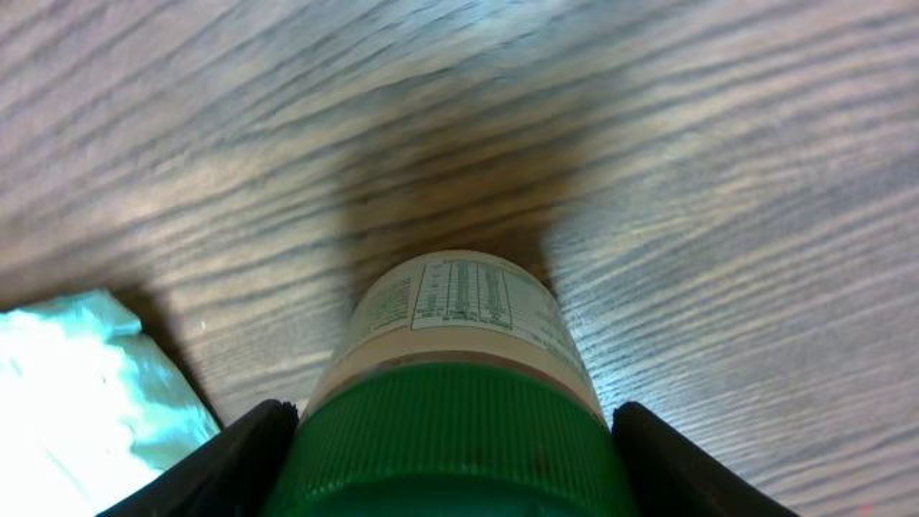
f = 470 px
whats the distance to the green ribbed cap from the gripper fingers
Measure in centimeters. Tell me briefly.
The straight-line distance between the gripper tips and the green ribbed cap is 3.2 centimetres.
